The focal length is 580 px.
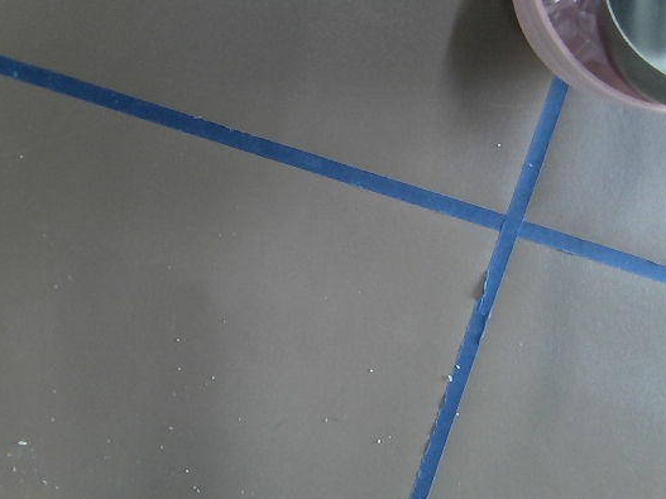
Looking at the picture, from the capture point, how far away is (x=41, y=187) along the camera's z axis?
314 mm

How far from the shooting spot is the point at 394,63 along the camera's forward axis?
1.061ft

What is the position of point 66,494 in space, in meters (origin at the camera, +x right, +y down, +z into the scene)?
(-0.154, 0.142, 0.334)

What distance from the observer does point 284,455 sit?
13.49 inches

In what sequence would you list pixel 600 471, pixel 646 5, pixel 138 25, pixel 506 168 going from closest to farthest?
1. pixel 646 5
2. pixel 138 25
3. pixel 506 168
4. pixel 600 471

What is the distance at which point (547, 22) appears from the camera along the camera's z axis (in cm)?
25.8

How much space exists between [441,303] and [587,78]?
5.56 inches

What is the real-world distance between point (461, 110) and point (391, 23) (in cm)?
6.2

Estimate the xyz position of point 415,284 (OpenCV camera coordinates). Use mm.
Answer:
(47, 20, 338)

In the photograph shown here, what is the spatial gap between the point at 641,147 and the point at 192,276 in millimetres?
266

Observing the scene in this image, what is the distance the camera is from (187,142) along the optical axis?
1.044 ft

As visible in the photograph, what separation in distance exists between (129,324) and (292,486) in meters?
0.135

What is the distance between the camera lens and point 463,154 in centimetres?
33.2

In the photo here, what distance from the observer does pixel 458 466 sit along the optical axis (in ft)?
1.156

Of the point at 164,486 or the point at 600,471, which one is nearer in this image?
the point at 164,486

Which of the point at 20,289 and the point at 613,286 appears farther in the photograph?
the point at 613,286

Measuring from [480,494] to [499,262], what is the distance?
14.1cm

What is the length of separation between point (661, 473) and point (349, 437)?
7.59 inches

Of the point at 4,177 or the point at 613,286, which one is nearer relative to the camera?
the point at 4,177

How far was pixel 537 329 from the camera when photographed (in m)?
0.347

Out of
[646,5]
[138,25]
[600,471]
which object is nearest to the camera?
[646,5]

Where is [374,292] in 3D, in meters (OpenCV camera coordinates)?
(0.024, 0.025, 0.336)

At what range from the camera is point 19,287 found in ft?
1.047
